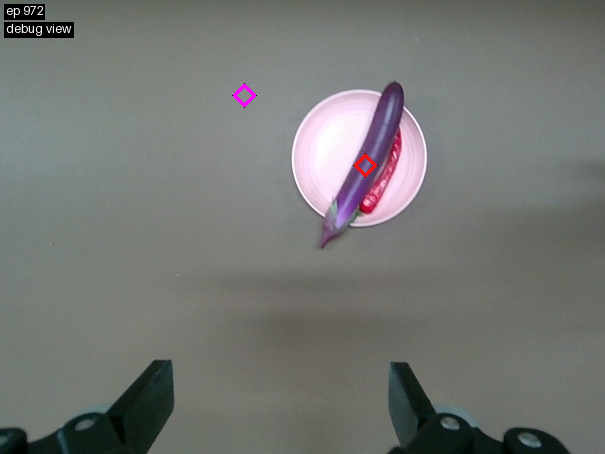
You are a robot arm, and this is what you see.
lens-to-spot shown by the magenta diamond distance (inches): 22.1
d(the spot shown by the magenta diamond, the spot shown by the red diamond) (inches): 8.7
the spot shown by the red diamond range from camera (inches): 19.6
